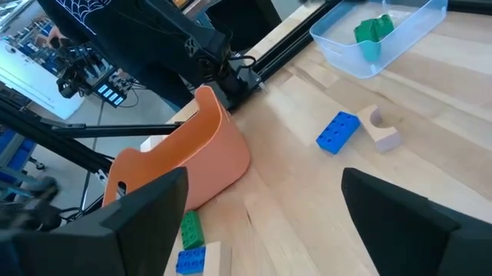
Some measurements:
Swinging the camera to the left, is the blue block at x=334, y=137 lost from view later or earlier than the middle of the current shot?

Earlier

Printing this photo line by line beginning at the top, would the blue block at x=334, y=137 start printing later than the green block at x=192, y=232?

No

Does nudging the blue block at x=334, y=137 on its left side, as the camera sees it, move it closer or farther, relative to the green block at x=192, y=232?

Farther

